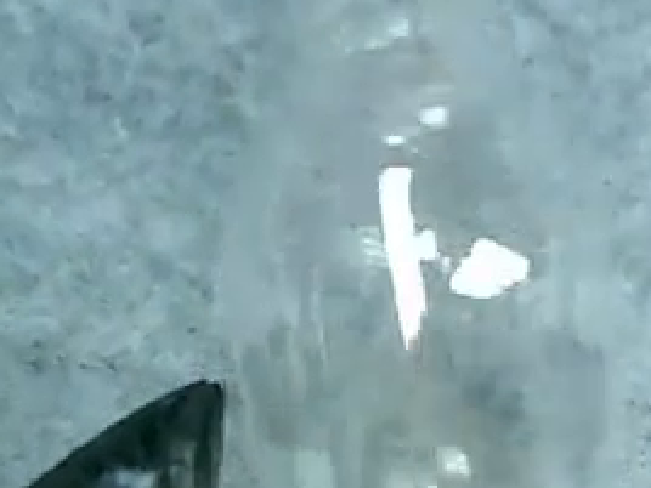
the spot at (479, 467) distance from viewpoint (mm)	157
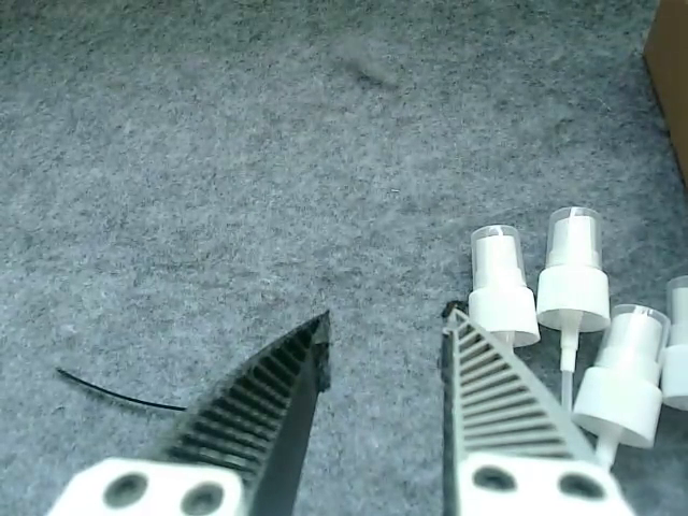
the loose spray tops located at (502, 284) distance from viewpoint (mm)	167
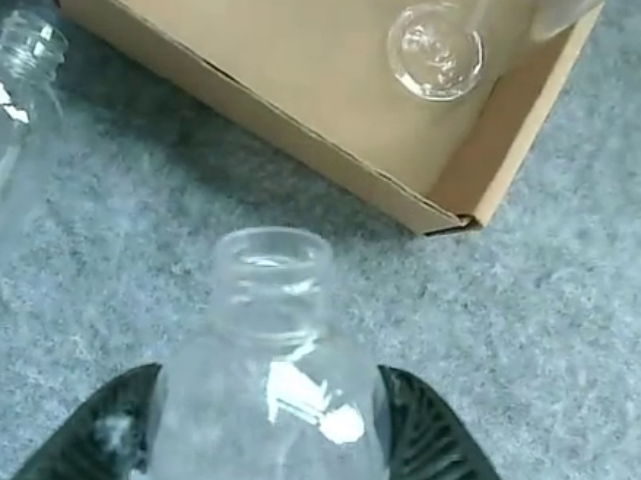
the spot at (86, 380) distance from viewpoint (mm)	210
